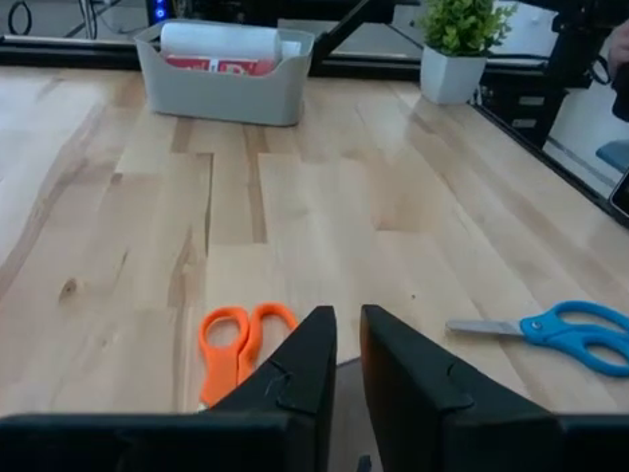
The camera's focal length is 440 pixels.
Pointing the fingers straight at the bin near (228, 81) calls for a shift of 10.2 cm left and 6.3 cm up.
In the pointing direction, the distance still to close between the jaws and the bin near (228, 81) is 41.8 cm.
